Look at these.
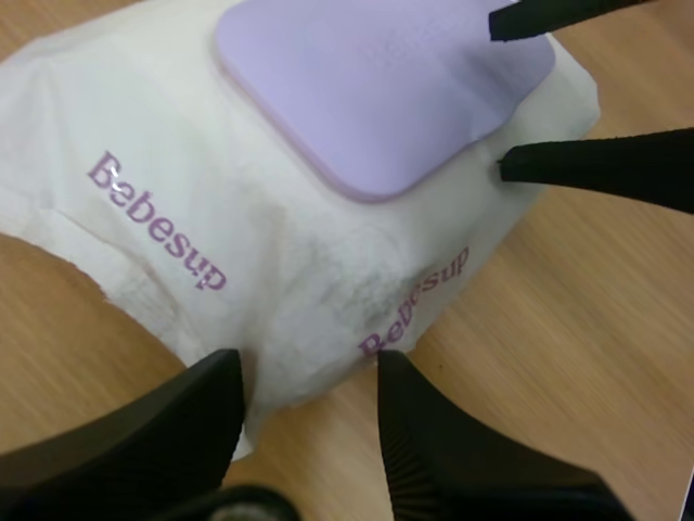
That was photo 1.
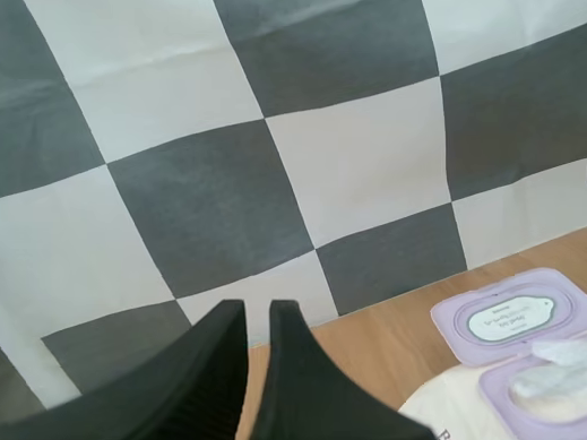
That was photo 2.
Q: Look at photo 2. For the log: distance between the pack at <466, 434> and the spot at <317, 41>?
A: 30.2 cm.
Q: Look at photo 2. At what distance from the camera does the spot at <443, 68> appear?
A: 36.1 cm.
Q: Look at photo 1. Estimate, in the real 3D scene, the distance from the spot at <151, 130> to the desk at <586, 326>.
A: 21.0 cm.
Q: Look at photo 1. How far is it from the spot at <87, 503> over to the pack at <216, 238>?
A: 5.9 cm.
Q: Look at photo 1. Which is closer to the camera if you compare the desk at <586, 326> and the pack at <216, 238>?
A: The pack.
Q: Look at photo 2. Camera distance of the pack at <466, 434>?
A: 27.9 cm.
